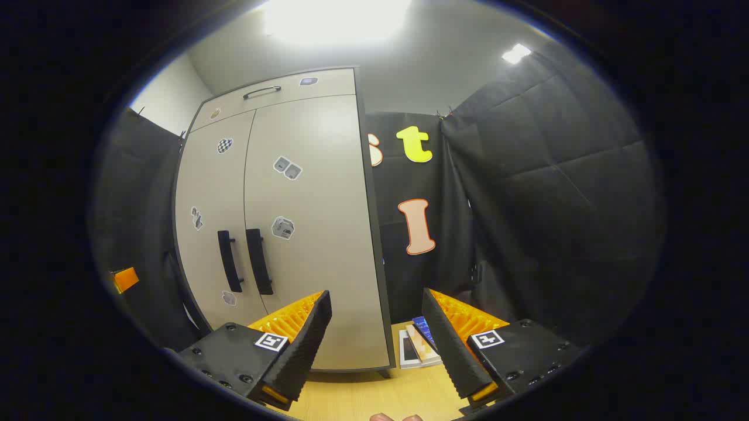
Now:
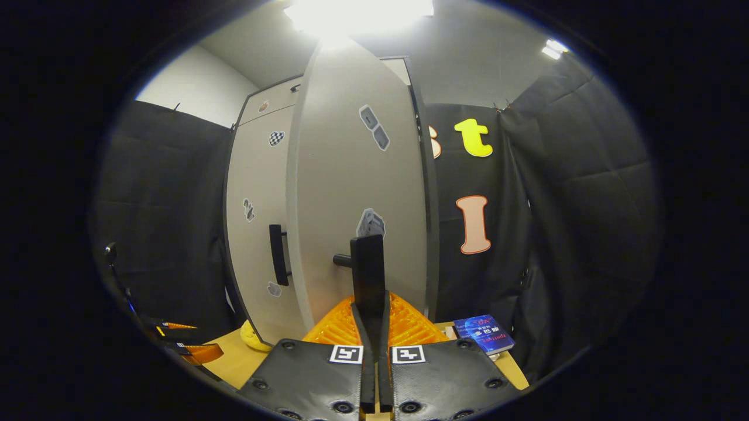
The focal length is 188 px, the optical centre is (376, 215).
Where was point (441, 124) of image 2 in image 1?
[384, 132]
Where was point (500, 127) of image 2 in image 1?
[441, 133]
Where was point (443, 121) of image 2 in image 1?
[385, 129]
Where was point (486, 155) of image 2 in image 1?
[426, 161]
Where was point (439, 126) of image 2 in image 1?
[382, 134]
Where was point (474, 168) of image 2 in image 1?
[415, 172]
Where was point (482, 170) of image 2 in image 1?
[422, 174]
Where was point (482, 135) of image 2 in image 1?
[422, 142]
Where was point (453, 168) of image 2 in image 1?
[393, 173]
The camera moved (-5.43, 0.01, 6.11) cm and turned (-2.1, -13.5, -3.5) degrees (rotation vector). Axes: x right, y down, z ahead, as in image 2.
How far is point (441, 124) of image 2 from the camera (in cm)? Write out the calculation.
Same point in image 1: (384, 132)
Lens distortion: too large to triangulate
Depth ~ 85.2 cm
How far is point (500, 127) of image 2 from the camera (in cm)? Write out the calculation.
Same point in image 1: (441, 133)
Lens distortion: too large to triangulate
Depth ~ 81.0 cm
